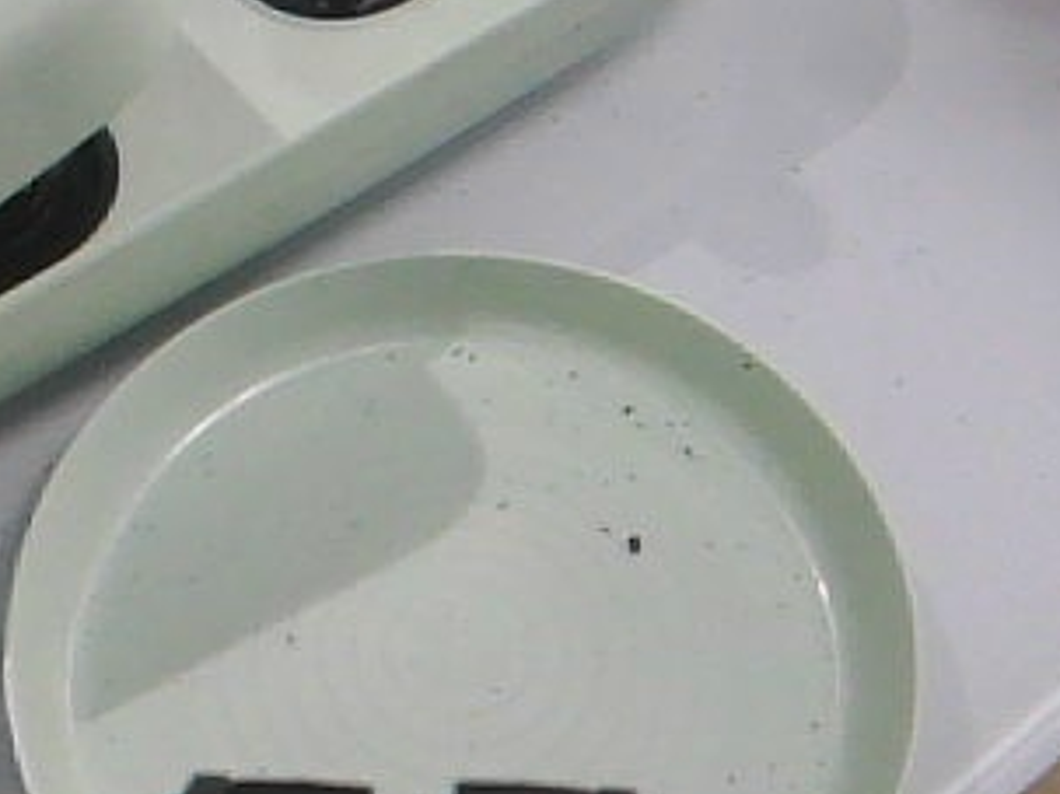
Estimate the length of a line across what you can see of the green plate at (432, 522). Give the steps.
Actual size ≈ 18.4 cm
Opposite edges: (28, 535), (910, 664)
Apparent size = √((910 − 28)² + (664 − 535)²) = 891 px
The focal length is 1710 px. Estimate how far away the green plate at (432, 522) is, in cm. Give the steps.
Depth = focal length × actual size ÷ apparent size = 1710 × 18.4 ÷ 891 = 35.3 cm
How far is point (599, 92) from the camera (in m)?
0.45
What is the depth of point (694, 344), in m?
0.39
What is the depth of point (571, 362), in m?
0.40
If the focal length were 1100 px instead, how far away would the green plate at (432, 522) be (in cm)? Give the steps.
Depth = focal length × actual size ÷ apparent size = 1100 × 18.4 ÷ 891 = 22.7 cm
